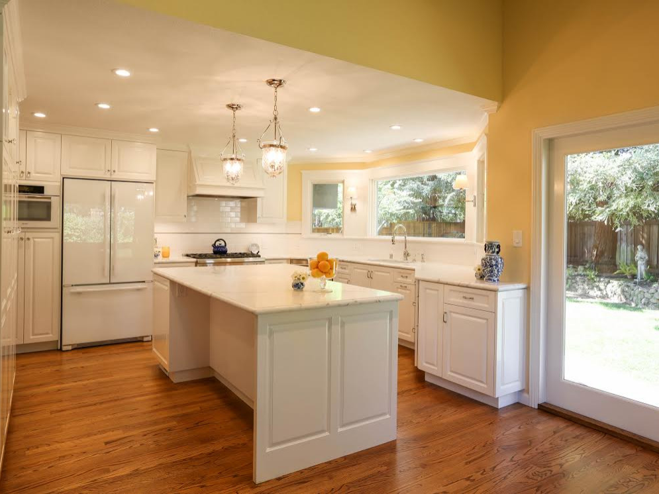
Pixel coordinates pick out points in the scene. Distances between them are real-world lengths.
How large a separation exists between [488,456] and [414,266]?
2.50m

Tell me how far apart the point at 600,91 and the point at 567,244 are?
1.06 metres

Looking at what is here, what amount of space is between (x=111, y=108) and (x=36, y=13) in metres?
1.75

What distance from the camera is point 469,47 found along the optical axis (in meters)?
3.70

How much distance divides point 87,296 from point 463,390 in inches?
151

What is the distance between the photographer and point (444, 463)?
8.82 ft

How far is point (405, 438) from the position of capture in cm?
299

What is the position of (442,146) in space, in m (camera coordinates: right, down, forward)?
(1.31, -1.17, 5.50)

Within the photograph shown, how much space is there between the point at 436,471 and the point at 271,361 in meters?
1.10

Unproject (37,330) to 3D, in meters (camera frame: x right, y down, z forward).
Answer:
(-2.96, 0.84, 4.72)

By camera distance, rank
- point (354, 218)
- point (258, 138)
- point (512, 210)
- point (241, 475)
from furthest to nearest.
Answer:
point (354, 218) > point (258, 138) > point (512, 210) > point (241, 475)

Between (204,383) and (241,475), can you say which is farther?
(204,383)

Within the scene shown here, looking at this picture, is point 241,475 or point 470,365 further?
point 470,365

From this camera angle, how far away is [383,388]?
2.91 meters

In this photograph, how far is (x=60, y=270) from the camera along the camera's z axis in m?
4.79

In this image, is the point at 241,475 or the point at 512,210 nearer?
the point at 241,475

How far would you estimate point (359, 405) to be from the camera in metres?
2.81

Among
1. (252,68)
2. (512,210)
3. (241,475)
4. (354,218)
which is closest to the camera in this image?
(241,475)

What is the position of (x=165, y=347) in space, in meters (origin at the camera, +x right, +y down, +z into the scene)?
(-1.40, 0.86, 3.98)

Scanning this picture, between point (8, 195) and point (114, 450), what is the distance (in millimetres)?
1628

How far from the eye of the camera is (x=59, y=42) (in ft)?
9.06

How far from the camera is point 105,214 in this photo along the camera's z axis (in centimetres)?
500

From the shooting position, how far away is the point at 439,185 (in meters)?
5.73
